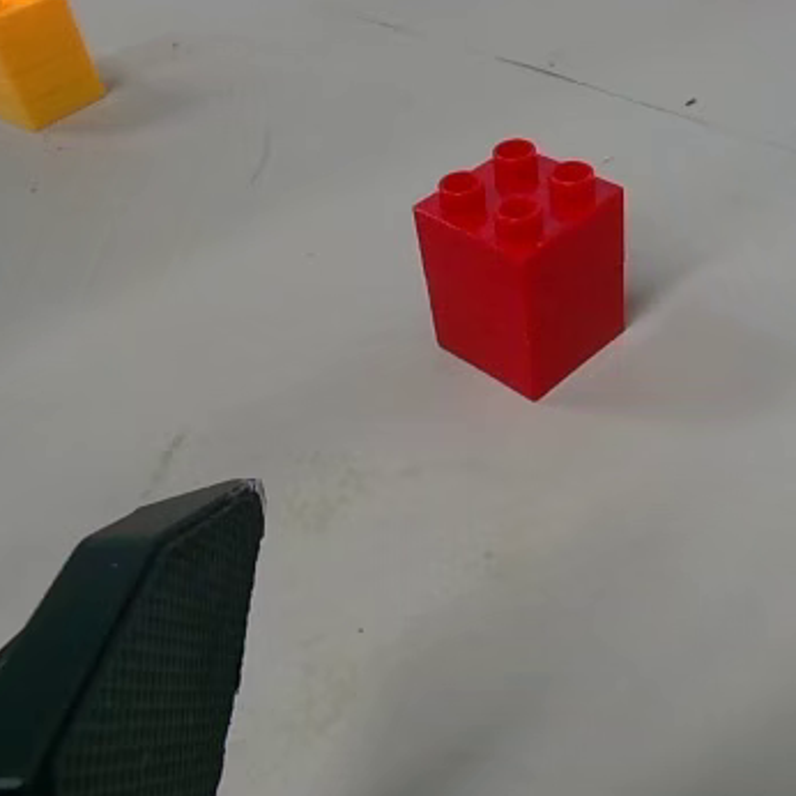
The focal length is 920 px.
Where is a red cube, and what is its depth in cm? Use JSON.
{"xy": [521, 235], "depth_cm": 17.4}
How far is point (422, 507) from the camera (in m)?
0.177
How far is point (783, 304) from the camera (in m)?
0.208
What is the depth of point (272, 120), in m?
0.305
